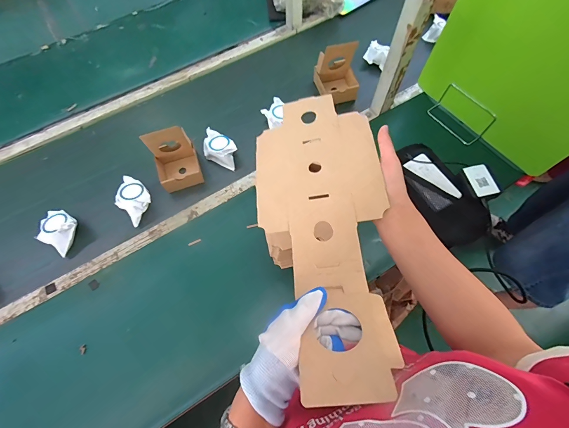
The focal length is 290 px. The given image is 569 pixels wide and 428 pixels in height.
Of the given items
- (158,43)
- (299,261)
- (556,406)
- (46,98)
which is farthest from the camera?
(158,43)

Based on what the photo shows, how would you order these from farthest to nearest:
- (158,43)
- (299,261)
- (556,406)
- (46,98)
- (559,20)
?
(158,43) > (46,98) > (559,20) > (299,261) > (556,406)

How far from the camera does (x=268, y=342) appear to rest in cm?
30.1

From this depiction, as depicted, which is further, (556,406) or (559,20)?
(559,20)

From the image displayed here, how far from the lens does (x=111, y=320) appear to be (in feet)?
2.011

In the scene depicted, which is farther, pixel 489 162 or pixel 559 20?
pixel 489 162

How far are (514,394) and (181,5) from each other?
4.455 feet

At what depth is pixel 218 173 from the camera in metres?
0.765

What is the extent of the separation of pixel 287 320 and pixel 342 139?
291 millimetres

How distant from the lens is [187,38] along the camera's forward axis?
101.8cm

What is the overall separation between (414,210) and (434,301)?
0.402 feet

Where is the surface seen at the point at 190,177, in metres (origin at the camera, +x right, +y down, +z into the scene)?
(-0.238, -0.093, 0.724)

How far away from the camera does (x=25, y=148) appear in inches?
31.91

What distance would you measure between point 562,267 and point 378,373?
3.106 feet

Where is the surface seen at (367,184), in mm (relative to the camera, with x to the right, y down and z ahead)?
(121, -42, 415)

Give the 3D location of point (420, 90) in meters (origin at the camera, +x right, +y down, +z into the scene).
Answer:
(0.402, -0.363, 0.847)

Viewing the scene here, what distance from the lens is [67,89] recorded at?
90.4 centimetres

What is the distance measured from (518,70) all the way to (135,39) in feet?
3.682

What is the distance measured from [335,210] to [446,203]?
38.3cm

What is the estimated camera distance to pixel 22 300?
0.631 meters

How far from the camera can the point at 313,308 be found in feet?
1.067

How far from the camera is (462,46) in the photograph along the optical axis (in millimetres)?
660

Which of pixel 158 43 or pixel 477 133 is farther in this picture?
pixel 158 43
